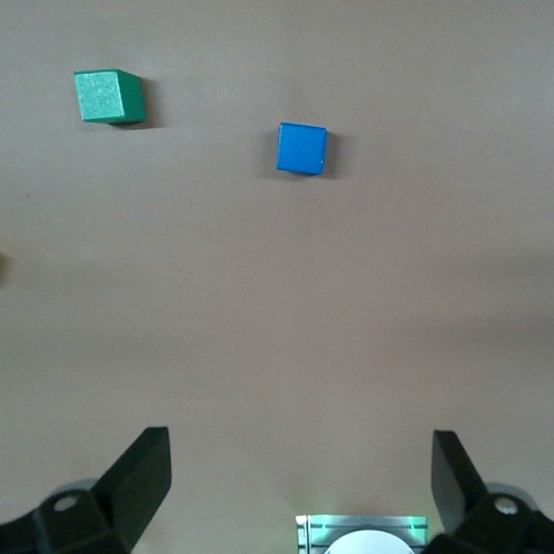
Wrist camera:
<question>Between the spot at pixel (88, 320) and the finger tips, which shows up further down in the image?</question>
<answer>the finger tips</answer>
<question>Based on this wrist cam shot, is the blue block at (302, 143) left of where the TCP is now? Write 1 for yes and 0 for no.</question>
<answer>1</answer>
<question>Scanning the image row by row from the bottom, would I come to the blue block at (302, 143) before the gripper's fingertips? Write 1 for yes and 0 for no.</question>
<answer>0</answer>
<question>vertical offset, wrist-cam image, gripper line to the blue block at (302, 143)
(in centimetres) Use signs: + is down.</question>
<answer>-16.7</answer>
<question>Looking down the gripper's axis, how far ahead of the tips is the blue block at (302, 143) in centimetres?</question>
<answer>33.8</answer>
